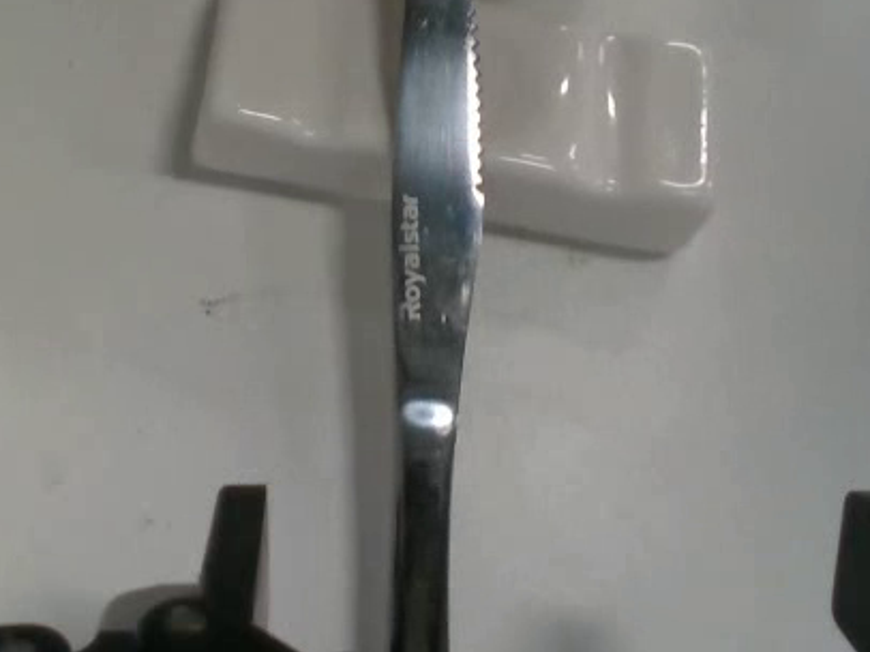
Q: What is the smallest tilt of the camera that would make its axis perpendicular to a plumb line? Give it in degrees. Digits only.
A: 69
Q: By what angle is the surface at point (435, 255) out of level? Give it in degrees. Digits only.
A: 13
